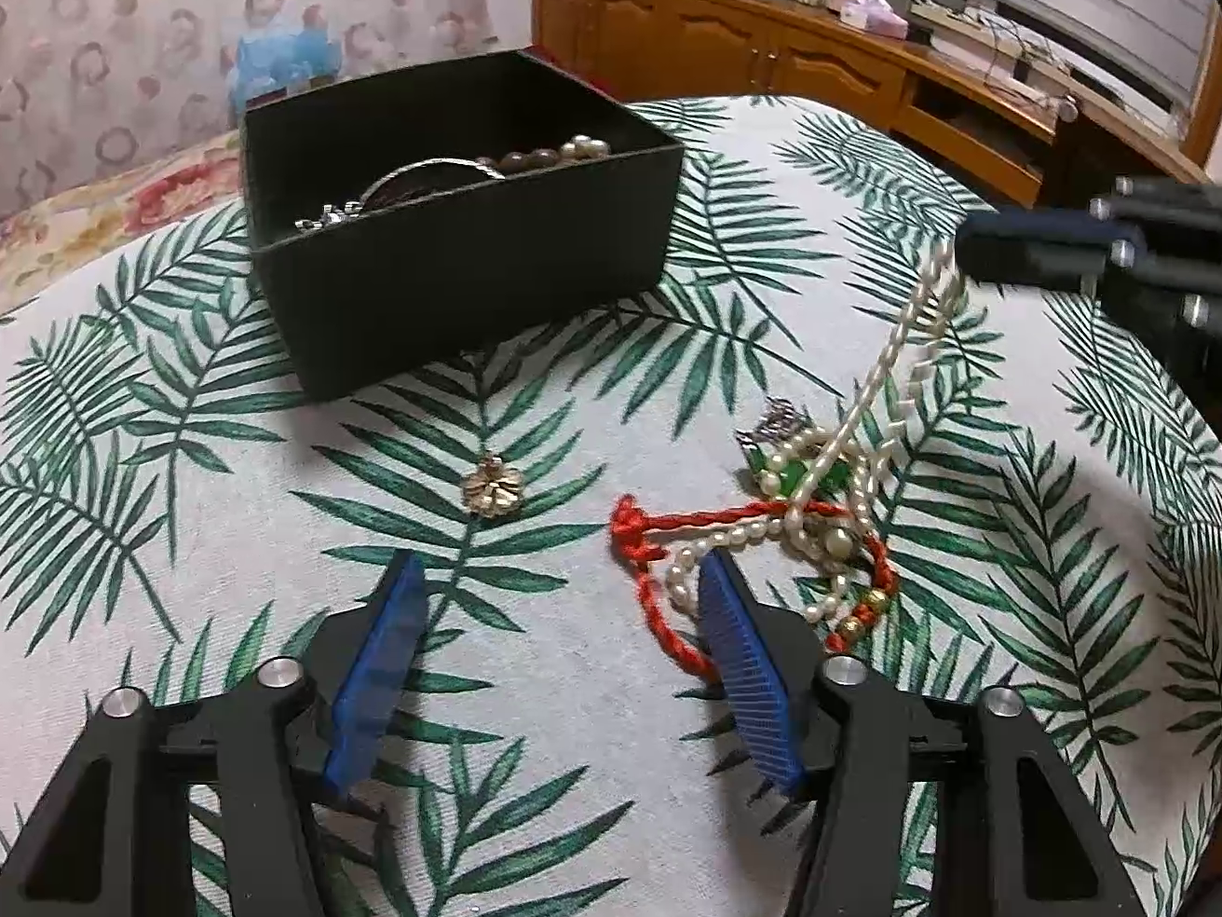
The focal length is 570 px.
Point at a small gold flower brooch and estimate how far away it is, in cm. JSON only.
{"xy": [493, 487], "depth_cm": 14.1}
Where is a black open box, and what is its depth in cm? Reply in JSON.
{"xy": [463, 248], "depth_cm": 14.7}
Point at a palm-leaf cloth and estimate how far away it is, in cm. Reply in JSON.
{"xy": [100, 481], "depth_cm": 13.9}
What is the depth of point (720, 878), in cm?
8.5
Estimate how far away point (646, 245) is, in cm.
18.1
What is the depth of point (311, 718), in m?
0.069
